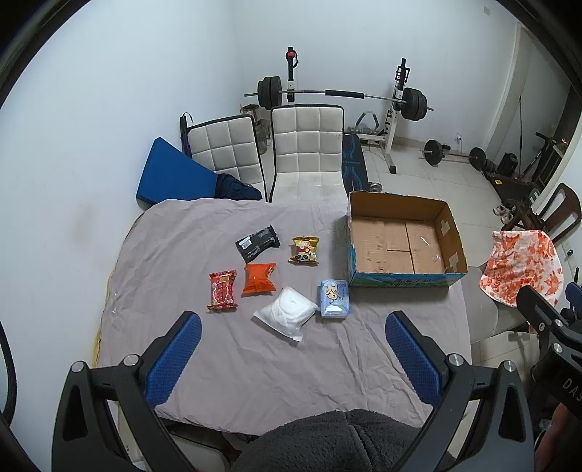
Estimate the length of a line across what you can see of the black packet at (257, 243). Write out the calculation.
Actual size ≈ 12.8 cm
Opposite edges: (240, 253), (276, 234)
Size in the image = √((276 − 240)² + (253 − 234)²) = 41 px
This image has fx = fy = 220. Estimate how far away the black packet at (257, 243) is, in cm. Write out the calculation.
Depth = focal length × actual size ÷ size in the image = 220 × 12.8 ÷ 41 = 68.7 cm
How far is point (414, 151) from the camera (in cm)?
221.8
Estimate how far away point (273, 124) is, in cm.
116.6
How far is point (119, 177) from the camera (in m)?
0.69
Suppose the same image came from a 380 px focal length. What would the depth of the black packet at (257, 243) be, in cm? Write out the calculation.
Depth = focal length × actual size ÷ size in the image = 380 × 12.8 ÷ 41 = 118.6 cm
